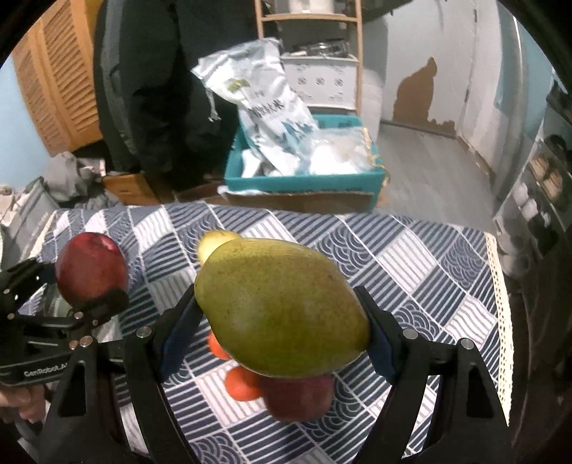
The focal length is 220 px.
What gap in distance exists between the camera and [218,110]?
1.532 ft

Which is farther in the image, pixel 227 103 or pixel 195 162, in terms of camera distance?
pixel 195 162

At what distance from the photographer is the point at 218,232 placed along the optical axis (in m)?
0.270

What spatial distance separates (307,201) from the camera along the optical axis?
484 millimetres

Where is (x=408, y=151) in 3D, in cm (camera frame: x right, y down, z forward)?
(78.9, -47.6, 108.8)

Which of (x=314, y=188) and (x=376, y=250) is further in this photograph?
(x=314, y=188)

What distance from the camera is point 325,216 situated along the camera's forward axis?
32.0 cm

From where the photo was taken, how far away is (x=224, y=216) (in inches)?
13.57

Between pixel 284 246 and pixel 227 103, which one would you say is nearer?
pixel 284 246

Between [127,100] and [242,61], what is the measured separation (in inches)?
11.85

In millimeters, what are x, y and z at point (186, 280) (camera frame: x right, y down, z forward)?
(-129, 71, 294)

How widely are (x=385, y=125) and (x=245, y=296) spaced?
1.628 meters

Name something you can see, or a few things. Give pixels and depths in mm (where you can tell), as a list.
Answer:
- green mango [282,307]: 77 mm
- lace hem [497,286]

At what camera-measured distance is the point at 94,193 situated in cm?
76.4

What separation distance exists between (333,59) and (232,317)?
2.141 feet

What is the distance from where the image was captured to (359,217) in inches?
12.36

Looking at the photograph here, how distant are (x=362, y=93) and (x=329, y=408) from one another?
1.057m

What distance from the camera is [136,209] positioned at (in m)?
0.388
